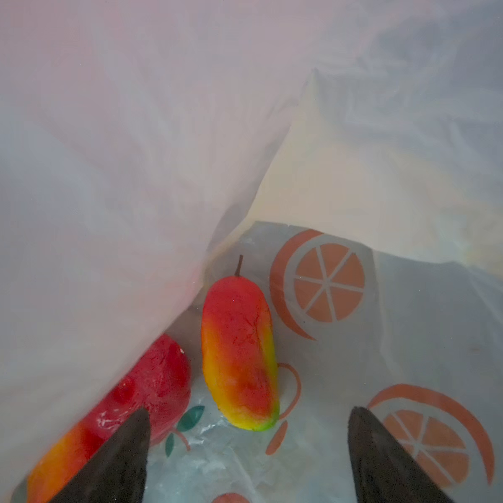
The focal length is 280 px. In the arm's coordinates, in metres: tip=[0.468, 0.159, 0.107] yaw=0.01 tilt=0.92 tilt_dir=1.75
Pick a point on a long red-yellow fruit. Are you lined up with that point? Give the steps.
Long red-yellow fruit: pixel (239, 362)
Spot straight below the gripper: (274, 412)
Offset right in the picture ≈ -0.017 m
Offset up in the picture ≈ 0.023 m
Picture right, in the arm's axes = (cos(yaw), sin(yaw)) = (cos(0.01), sin(0.01)) = (1.000, 0.010)
Picture up, in the arm's axes = (-sin(yaw), cos(yaw)) = (-0.010, 1.000)
Move = offset right × picture right + offset up × picture up = -0.017 × (1.000, 0.010) + 0.023 × (-0.010, 1.000) = (-0.017, 0.023) m
New position = tip + move = (0.468, 0.159) + (-0.017, 0.023) = (0.451, 0.182) m
Length of the move = √((-0.017)² + 0.023²) = 0.029 m
Lined up (within 0.02 m)? 0.029 ≥ 0.02, so no
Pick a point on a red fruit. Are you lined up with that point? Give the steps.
Red fruit: pixel (155, 386)
Spot straight below the gripper: (274, 412)
Offset right in the picture ≈ -0.071 m
Offset up in the picture ≈ 0.012 m
Picture right, in the arm's axes = (cos(yaw), sin(yaw)) = (cos(0.01), sin(0.01)) = (1.000, 0.010)
Picture up, in the arm's axes = (-sin(yaw), cos(yaw)) = (-0.010, 1.000)
Move = offset right × picture right + offset up × picture up = -0.071 × (1.000, 0.010) + 0.012 × (-0.010, 1.000) = (-0.071, 0.011) m
New position = tip + move = (0.468, 0.159) + (-0.071, 0.011) = (0.397, 0.170) m
Length of the move = √((-0.071)² + 0.011²) = 0.072 m
Lined up (within 0.02 m)? 0.072 ≥ 0.02, so no
